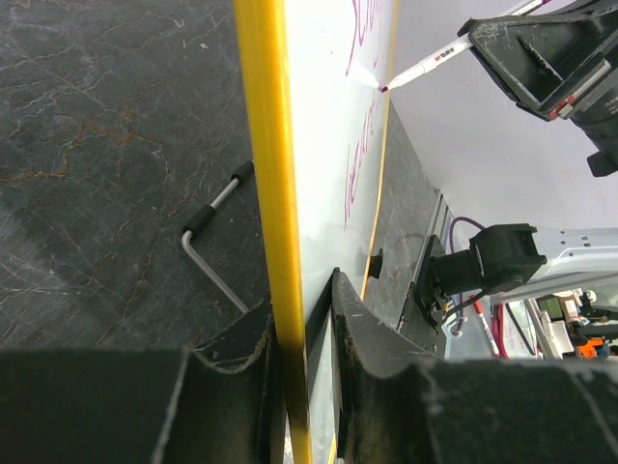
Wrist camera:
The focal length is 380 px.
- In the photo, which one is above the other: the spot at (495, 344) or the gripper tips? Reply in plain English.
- The gripper tips appear above the spot at (495, 344) in the photo.
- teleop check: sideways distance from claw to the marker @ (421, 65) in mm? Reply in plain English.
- Taken left-right from the claw, the marker @ (421, 65) is located 81 mm right.
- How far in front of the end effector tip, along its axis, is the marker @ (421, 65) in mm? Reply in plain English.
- The approach-axis offset between the TCP and the marker @ (421, 65) is 188 mm.
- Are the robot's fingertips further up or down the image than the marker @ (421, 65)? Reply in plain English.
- The robot's fingertips are further down in the image.
